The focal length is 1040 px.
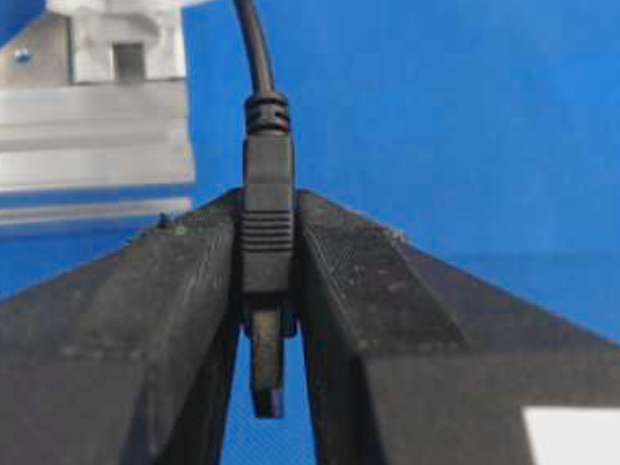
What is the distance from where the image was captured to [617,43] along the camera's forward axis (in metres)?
0.324

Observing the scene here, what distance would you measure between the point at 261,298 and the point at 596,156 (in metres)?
0.191

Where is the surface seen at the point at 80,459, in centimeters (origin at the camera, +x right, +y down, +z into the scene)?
(-1.5, 1.4, 6.6)

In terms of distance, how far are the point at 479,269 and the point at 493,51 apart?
7.3cm

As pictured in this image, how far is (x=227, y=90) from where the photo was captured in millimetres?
294

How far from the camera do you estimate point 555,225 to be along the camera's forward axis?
0.294 m

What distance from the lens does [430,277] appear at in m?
0.105

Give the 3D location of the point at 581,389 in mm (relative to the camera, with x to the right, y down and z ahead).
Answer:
(19, 11, 73)

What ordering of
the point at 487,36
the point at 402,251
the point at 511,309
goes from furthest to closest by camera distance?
the point at 487,36 → the point at 402,251 → the point at 511,309

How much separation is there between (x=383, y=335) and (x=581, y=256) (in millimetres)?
217

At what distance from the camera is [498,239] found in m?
0.289

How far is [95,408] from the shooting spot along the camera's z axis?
0.231ft

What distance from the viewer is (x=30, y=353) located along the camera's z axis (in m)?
0.077

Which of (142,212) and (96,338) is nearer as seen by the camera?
(96,338)

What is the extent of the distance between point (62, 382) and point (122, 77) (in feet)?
0.646

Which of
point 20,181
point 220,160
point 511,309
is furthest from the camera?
point 220,160

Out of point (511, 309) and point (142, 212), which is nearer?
point (511, 309)

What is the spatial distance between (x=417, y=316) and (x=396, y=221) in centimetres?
19.7

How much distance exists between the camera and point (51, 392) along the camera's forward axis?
7.2cm

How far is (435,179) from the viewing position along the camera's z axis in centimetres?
29.4

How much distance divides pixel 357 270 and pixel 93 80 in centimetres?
16.7

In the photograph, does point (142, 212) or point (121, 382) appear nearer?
point (121, 382)

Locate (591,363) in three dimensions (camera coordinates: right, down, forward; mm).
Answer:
(20, 9, 76)
